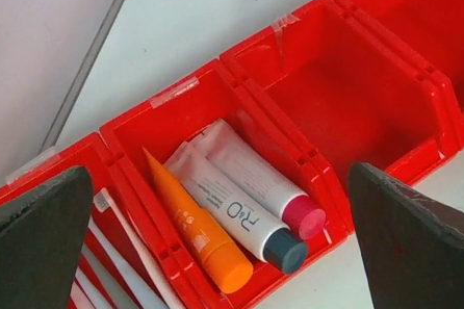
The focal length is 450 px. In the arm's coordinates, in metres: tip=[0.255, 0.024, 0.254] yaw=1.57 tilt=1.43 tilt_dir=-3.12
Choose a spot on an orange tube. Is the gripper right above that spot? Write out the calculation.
Orange tube: pixel (227, 265)
Spot straight below the gripper: (261, 296)
Error right in the picture ≈ -0.021 m
Error up in the picture ≈ 0.014 m
Picture right, in the arm's axes = (cos(yaw), sin(yaw)) = (cos(1.57), sin(1.57)) = (0.001, 1.000)
Picture up, in the arm's axes = (-sin(yaw), cos(yaw)) = (-1.000, 0.001)
Move = error right × picture right + error up × picture up = -0.021 × (0.001, 1.000) + 0.014 × (-1.000, 0.001) = (-0.014, -0.021) m
Target = tip + move = (0.255, 0.024) + (-0.014, -0.021) = (0.241, 0.003) m
Distance to move = √((-0.014)² + (-0.021)²) = 0.025 m
Lined up (within 0.02 m)? 0.025 ≥ 0.02, so no
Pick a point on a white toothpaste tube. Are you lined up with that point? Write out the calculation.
White toothpaste tube: pixel (260, 232)
Spot straight below the gripper: (261, 296)
Error right in the picture ≈ 0.003 m
Error up in the picture ≈ 0.036 m
Picture right, in the arm's axes = (cos(yaw), sin(yaw)) = (cos(1.57), sin(1.57)) = (0.001, 1.000)
Picture up, in the arm's axes = (-sin(yaw), cos(yaw)) = (-1.000, 0.001)
Move = error right × picture right + error up × picture up = 0.003 × (0.001, 1.000) + 0.036 × (-1.000, 0.001) = (-0.036, 0.003) m
Target = tip + move = (0.255, 0.024) + (-0.036, 0.003) = (0.219, 0.027) m
Distance to move = √((-0.036)² + 0.003²) = 0.036 m
Lined up (within 0.02 m)? 0.036 ≥ 0.02, so no
